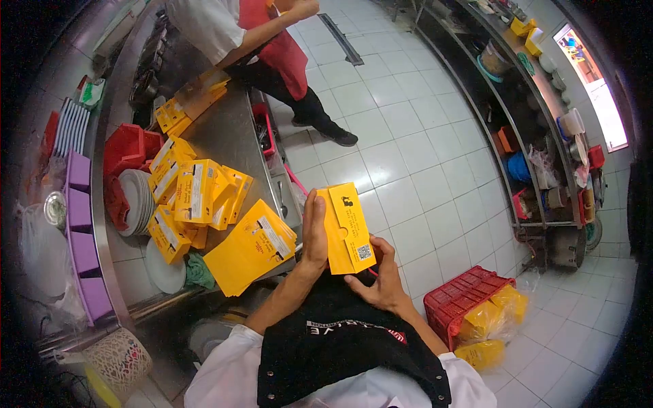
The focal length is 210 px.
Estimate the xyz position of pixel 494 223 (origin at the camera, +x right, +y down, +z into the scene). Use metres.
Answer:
(1.522, 0.138, 1.433)

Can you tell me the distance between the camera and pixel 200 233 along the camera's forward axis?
1.899ft

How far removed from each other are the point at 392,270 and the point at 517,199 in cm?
176.3

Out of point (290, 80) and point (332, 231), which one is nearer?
point (332, 231)

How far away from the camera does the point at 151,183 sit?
489 millimetres

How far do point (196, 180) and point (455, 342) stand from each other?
1416 millimetres

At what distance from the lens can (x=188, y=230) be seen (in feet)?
1.75

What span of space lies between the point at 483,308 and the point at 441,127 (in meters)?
1.40

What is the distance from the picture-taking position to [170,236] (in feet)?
1.56

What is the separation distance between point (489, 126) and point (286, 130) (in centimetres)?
173.4

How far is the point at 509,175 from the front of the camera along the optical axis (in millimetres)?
1290

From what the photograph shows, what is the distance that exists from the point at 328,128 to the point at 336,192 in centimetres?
107.8

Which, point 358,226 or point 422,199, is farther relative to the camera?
point 422,199

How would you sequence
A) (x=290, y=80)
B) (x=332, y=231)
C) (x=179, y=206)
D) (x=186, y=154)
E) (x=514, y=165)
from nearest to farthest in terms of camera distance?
1. (x=332, y=231)
2. (x=179, y=206)
3. (x=186, y=154)
4. (x=290, y=80)
5. (x=514, y=165)

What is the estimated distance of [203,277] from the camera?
559mm

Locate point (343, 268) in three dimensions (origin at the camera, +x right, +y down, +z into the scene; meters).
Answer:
(0.032, 0.108, 0.360)

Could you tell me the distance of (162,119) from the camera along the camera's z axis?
1.913 feet

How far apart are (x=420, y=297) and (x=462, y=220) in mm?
703

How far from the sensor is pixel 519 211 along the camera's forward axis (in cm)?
123.6

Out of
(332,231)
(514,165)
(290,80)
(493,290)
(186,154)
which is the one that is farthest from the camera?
(514,165)

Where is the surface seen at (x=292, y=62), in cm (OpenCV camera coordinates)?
(-13.8, -60.5, 70.6)

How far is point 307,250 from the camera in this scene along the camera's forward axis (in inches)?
13.90
